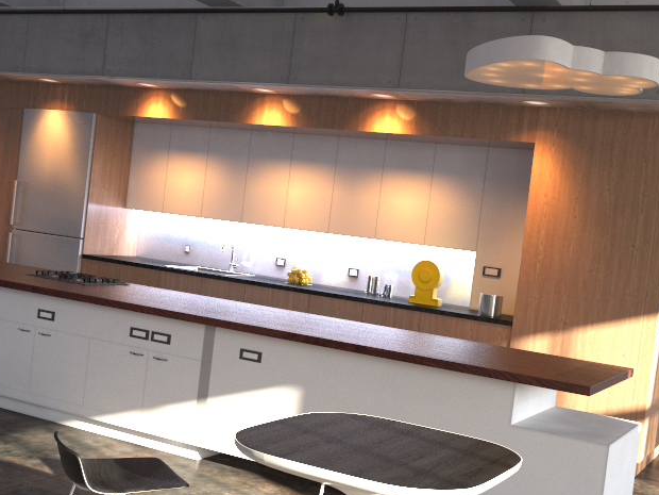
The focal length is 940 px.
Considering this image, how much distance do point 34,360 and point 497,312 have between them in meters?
3.55

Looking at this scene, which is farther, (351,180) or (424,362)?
(351,180)

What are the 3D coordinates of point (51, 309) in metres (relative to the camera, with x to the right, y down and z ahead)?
(-1.97, 0.44, 6.74)

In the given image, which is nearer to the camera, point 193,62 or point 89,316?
point 89,316

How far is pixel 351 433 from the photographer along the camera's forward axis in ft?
10.3

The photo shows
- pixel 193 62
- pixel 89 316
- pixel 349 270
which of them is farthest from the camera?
pixel 349 270

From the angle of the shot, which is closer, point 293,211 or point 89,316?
point 89,316

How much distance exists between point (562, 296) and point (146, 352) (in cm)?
311

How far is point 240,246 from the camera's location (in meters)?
9.47

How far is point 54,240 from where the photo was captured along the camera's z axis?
9.53 meters

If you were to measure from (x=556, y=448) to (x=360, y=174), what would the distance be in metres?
4.11

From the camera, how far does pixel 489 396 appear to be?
515cm

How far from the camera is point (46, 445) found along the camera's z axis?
20.1 ft

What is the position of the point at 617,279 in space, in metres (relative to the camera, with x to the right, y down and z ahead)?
(2.13, 0.24, 6.89)

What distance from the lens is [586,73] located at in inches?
211

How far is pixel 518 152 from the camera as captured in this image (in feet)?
25.8

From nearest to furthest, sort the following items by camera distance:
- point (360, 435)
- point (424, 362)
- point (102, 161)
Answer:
1. point (360, 435)
2. point (424, 362)
3. point (102, 161)

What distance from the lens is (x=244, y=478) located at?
5.85m

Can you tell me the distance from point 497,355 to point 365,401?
34.2 inches

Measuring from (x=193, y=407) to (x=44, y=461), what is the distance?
3.16 ft

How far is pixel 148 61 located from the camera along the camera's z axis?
8472 millimetres

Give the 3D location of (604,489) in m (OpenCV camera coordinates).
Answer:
(1.44, 1.26, 4.84)

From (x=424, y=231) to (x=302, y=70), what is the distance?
5.78ft
